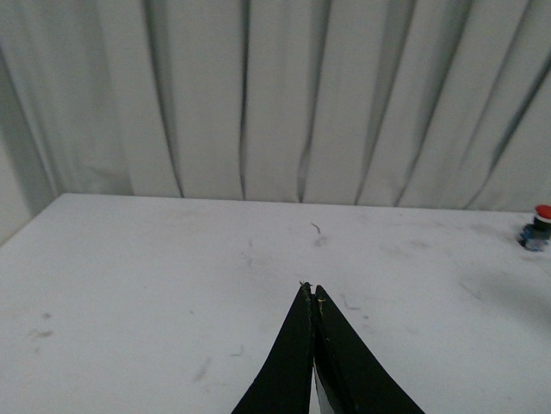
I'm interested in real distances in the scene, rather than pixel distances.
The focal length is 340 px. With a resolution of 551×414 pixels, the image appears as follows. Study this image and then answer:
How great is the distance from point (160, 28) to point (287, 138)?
259mm

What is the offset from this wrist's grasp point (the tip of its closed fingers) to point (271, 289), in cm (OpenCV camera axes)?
(-1.5, 9.1, 39.7)

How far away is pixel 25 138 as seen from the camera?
60.1 centimetres

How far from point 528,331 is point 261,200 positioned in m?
0.475

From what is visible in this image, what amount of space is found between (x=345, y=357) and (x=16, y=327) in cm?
50.2

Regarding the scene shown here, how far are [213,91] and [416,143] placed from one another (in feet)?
1.201

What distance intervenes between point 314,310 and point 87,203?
70.1 centimetres

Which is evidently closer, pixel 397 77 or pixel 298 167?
pixel 397 77

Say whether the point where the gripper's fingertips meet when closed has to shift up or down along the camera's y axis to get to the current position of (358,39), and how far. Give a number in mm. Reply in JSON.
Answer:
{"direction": "up", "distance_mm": 276}

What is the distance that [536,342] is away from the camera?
1.427 feet

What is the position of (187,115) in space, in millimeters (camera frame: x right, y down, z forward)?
(-149, -162, 574)

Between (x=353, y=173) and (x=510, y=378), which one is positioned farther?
(x=353, y=173)

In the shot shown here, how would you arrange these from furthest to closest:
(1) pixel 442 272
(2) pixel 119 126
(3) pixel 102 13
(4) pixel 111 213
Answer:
(4) pixel 111 213
(2) pixel 119 126
(1) pixel 442 272
(3) pixel 102 13

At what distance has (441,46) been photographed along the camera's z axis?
52.5 centimetres

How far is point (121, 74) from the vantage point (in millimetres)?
530

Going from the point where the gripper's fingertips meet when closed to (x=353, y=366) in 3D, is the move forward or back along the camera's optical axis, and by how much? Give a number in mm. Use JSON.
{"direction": "back", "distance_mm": 34}

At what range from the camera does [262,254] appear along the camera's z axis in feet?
1.843

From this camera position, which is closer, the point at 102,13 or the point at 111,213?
the point at 102,13

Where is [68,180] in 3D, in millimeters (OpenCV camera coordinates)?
(-415, -62, 681)

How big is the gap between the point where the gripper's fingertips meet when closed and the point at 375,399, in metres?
0.044

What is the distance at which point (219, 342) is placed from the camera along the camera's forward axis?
1.360 feet

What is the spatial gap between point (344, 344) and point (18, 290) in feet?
1.836

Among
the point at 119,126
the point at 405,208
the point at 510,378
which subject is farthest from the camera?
the point at 405,208

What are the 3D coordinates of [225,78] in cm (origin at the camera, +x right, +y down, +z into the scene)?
(-7.8, -21.0, 53.7)

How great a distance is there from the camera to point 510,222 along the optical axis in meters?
0.678

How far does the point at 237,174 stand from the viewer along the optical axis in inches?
25.58

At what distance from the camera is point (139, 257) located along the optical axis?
54.5cm
